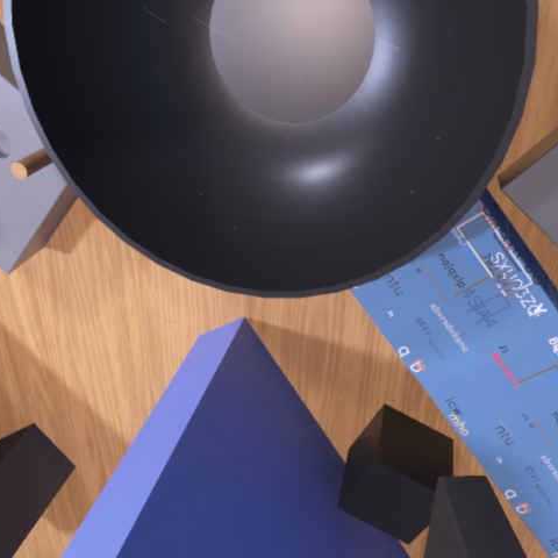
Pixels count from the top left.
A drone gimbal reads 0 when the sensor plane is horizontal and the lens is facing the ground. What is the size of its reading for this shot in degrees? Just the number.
33

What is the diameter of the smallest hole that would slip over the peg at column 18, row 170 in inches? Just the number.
0.3

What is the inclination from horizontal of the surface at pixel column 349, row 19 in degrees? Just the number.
0

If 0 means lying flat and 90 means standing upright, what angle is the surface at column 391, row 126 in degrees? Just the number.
39

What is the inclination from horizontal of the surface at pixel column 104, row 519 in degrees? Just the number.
90

